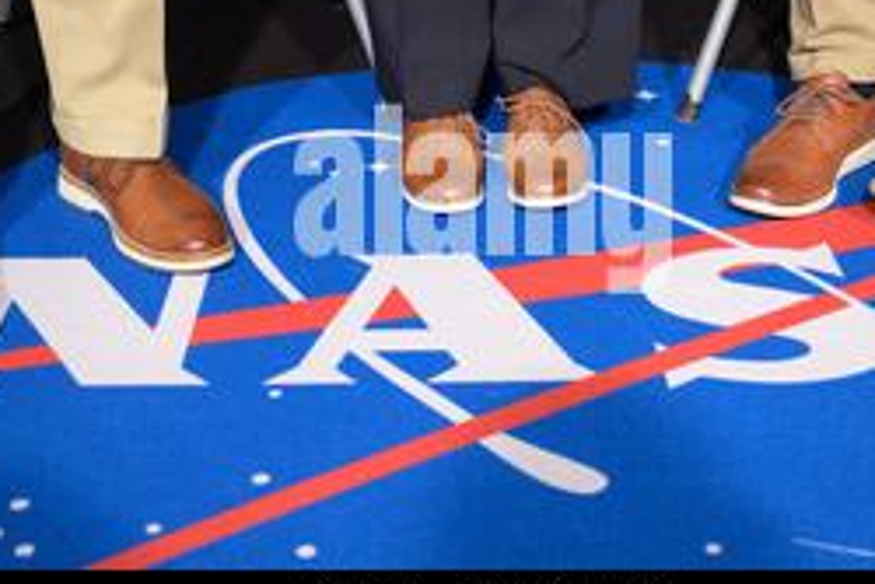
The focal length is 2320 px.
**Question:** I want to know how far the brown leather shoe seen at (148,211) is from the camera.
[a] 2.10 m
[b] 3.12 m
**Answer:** b

